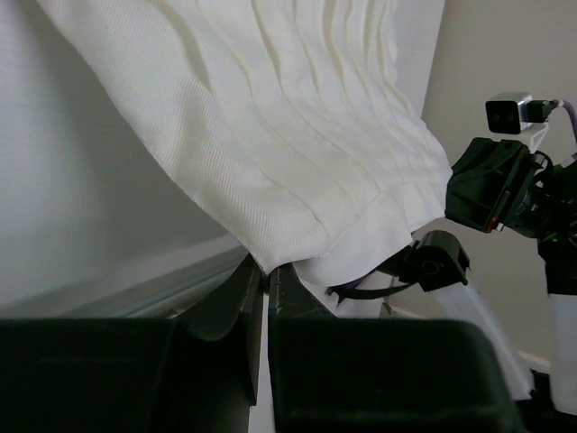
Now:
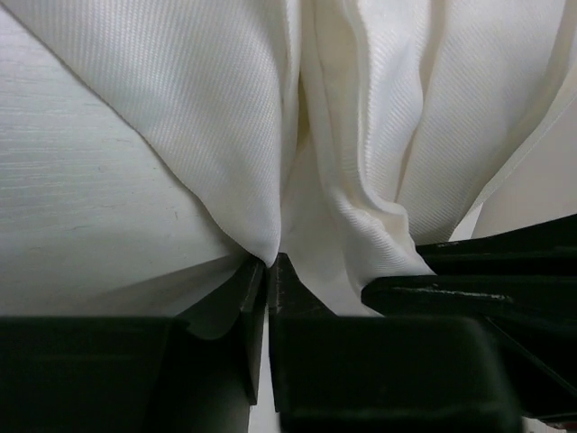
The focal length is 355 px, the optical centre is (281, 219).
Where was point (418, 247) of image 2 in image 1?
out of view
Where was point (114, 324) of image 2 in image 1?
on the gripper
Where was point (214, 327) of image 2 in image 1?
on the gripper
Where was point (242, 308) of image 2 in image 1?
on the gripper
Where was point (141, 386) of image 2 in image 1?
on the gripper
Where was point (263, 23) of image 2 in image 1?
out of view
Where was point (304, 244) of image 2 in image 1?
out of view
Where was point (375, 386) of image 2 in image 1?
on the gripper
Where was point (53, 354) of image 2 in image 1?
on the gripper
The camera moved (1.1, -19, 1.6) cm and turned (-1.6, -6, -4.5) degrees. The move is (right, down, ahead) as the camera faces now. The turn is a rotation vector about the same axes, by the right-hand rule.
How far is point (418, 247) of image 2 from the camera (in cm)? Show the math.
Same point in image 1: out of view, so can't triangulate
Depth ≈ 12.8 cm
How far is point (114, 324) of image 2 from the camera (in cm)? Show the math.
Same point in image 1: it moves with the camera, so can't triangulate
Depth ≈ 3.5 cm
